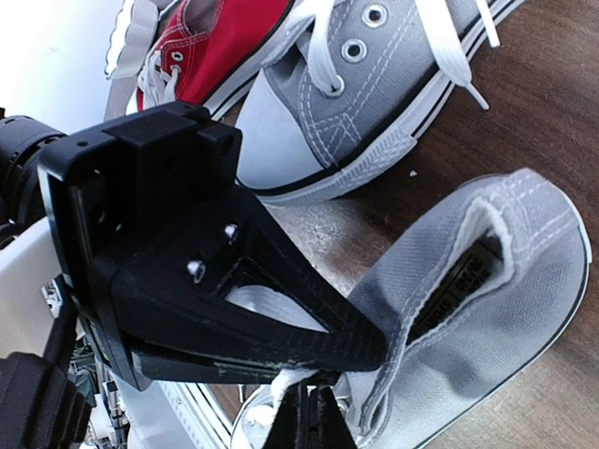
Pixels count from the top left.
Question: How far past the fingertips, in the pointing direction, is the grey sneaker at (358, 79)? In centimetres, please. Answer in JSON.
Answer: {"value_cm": 5.6}

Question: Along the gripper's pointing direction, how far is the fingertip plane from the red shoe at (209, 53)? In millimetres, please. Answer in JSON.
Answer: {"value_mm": 152}

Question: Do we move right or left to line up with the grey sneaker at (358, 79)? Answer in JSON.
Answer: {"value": "right"}

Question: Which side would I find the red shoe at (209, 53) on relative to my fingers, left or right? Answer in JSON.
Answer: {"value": "left"}

